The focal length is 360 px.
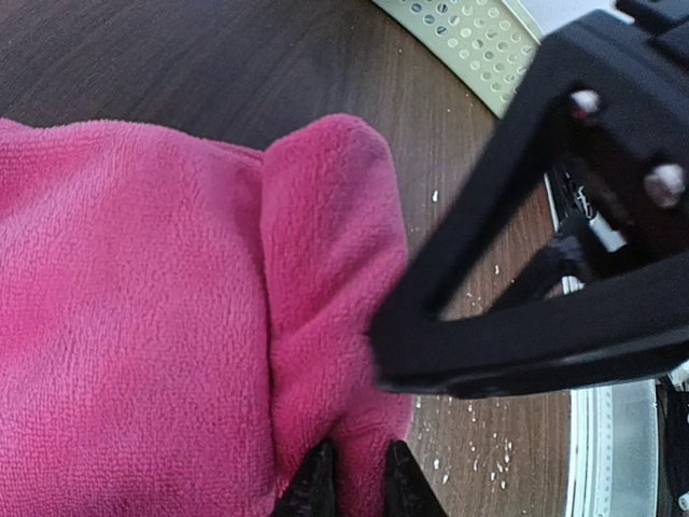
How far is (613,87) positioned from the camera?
0.05 metres

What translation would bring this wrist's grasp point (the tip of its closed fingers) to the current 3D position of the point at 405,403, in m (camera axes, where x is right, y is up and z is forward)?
(0.013, 0.017, 0.000)

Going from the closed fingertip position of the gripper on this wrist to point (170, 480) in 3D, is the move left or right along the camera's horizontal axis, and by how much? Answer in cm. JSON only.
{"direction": "left", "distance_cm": 4.4}

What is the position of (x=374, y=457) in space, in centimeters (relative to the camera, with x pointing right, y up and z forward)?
(0.5, -4.8, 8.5)

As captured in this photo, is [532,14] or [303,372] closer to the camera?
[303,372]

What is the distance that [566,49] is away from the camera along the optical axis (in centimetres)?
5.3

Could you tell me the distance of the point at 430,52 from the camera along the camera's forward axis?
28.1cm

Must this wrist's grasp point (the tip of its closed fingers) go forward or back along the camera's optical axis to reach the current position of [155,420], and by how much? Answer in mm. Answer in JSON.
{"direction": "back", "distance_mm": 24}

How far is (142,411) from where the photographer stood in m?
0.07

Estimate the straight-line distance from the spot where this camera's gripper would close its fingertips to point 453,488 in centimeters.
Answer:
8.1

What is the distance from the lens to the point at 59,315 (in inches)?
2.49

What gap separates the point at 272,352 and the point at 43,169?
7.6 centimetres

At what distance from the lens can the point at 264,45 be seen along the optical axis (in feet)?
0.51

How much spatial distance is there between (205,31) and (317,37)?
0.242 ft

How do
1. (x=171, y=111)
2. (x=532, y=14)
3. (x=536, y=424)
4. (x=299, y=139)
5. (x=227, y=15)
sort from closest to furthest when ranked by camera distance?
(x=299, y=139) → (x=171, y=111) → (x=227, y=15) → (x=536, y=424) → (x=532, y=14)

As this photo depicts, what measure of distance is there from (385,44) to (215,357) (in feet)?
0.81

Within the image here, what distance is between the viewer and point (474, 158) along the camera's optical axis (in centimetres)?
25.1

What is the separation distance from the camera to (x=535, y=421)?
0.20 m

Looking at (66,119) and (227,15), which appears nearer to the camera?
(66,119)

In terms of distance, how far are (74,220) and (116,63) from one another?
0.272 feet

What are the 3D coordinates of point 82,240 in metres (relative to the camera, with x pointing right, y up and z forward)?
(-0.063, 0.007, 0.068)

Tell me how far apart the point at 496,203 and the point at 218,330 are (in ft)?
0.23

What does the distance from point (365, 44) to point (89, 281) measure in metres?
0.22

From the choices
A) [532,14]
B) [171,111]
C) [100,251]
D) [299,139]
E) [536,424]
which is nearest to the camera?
[100,251]

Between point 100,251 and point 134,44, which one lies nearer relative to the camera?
point 100,251

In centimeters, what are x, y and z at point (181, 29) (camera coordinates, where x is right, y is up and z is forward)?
(-7.8, 10.8, 12.7)

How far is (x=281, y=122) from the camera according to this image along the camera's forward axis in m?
0.15
